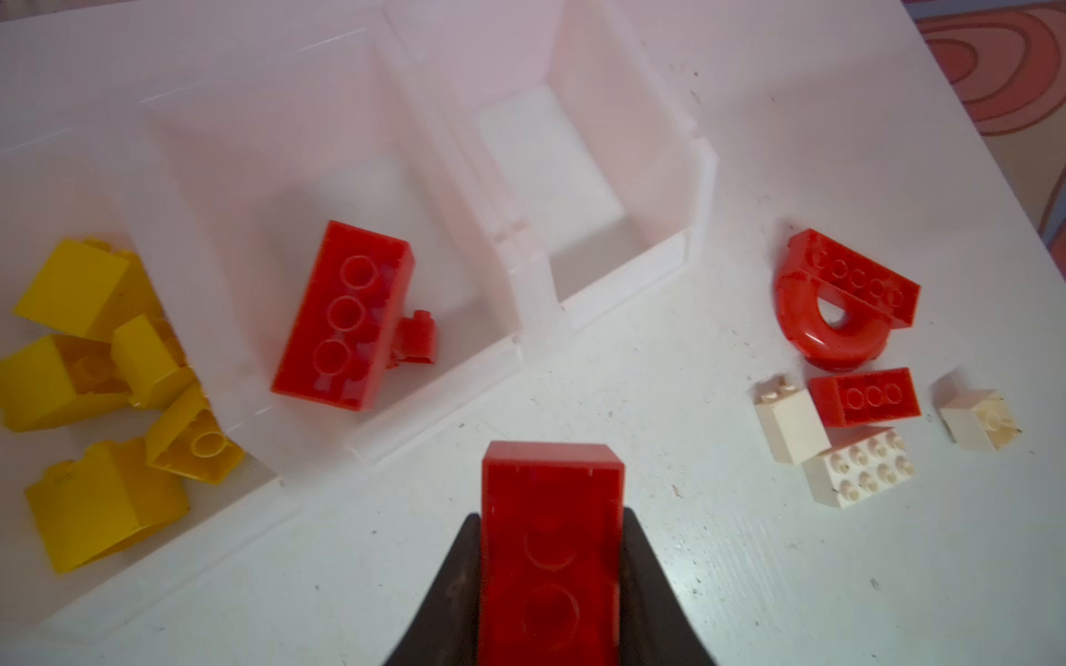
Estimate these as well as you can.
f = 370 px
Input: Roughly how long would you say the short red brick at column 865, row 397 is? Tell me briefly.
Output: It comes to about 7.1 cm.
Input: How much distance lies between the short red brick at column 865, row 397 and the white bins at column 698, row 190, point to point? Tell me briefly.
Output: About 18.2 cm, straight-line.
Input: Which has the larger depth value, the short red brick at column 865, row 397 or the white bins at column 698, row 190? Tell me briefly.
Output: My answer is the short red brick.
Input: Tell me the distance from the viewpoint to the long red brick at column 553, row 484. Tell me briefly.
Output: Roughly 8.1 cm.
